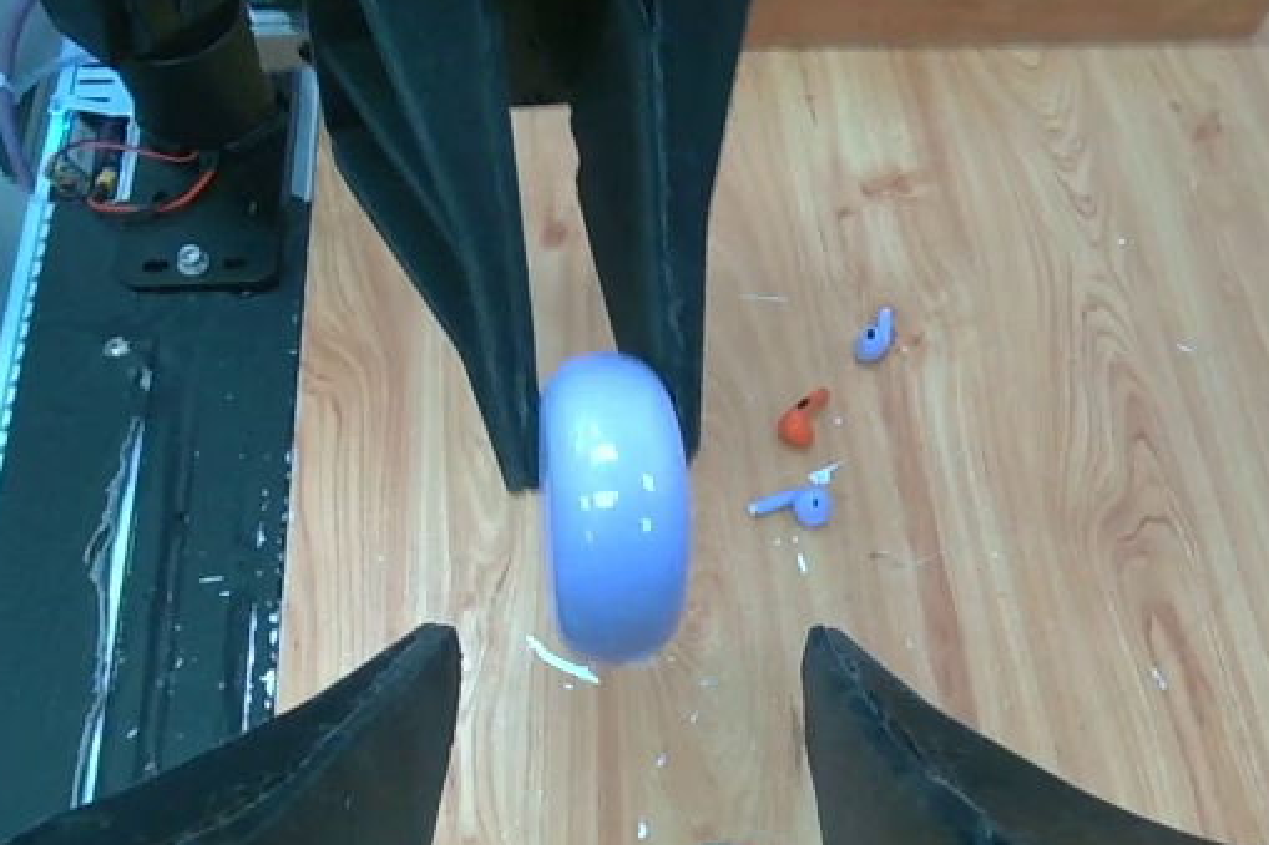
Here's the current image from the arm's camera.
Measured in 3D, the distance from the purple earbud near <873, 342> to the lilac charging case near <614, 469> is 32 centimeters.
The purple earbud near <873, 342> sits 43 centimeters from the camera.
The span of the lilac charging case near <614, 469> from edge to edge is 2 centimeters.
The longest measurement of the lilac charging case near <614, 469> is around 5 centimeters.
